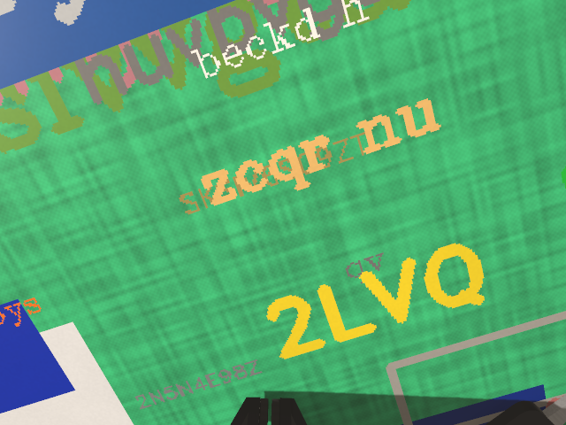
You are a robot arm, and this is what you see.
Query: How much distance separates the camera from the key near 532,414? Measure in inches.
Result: 4.7 inches.
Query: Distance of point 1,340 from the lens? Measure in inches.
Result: 4.3 inches.
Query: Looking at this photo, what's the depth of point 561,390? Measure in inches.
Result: 4.7 inches.
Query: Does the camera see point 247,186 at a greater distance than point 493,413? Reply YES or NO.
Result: NO.
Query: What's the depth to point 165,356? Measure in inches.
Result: 4.4 inches.
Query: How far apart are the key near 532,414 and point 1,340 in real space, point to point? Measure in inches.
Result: 5.6 inches.
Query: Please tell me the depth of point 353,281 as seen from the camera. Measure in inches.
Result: 4.2 inches.
